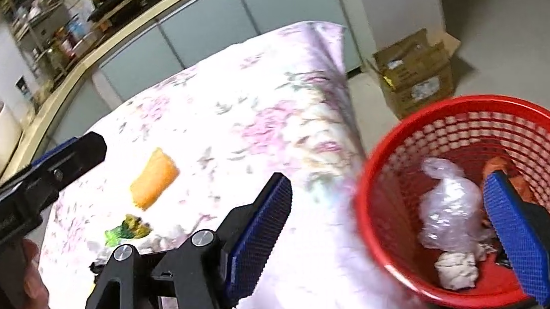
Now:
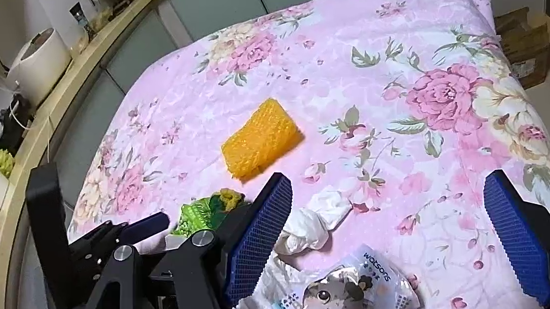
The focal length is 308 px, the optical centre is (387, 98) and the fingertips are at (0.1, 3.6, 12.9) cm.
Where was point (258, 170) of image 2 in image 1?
[152, 199]
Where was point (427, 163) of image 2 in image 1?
[245, 180]
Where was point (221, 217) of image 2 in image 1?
[126, 233]
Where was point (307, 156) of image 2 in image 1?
[180, 185]
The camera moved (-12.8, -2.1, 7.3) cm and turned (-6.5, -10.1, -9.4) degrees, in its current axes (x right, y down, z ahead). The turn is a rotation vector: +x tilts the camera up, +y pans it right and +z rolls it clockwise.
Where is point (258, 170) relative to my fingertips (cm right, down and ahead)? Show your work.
Same point in image 1: (152, 199)
Lens distortion: too large to triangulate
Depth: about 26.5 cm
Right of the camera: about -12.2 cm
Down from the camera: about 6.7 cm
Offset = (right, down, depth) - fingertips = (-12.2, 6.7, 26.5) - (0.1, 3.6, 12.9) = (-12.3, 3.1, 13.6) cm
Between the fingers? no
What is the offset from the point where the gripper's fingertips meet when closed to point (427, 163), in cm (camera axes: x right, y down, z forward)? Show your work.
Same point in image 1: (245, 180)
Lens distortion: too large to triangulate
Depth: about 22.8 cm
Right of the camera = (x - centre x) * depth / focal length = (427 - 387) * 22.8 / 308 = 3.0 cm
Down from the camera = (y - centre y) * depth / focal length = (163 - 98) * 22.8 / 308 = 4.8 cm
Offset = (right, down, depth) - fingertips = (3.0, 4.8, 22.8) - (0.1, 3.6, 12.9) = (2.9, 1.2, 9.9) cm
Between the fingers? no
